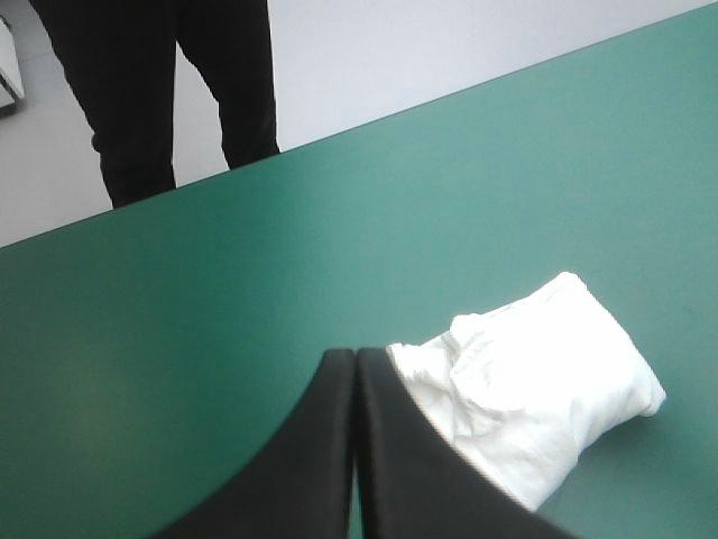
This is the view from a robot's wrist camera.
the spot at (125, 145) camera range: 110cm.
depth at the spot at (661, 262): 56cm.
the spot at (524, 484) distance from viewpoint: 41cm.
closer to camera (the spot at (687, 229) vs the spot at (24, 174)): The spot at (687, 229).
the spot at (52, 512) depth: 49cm.
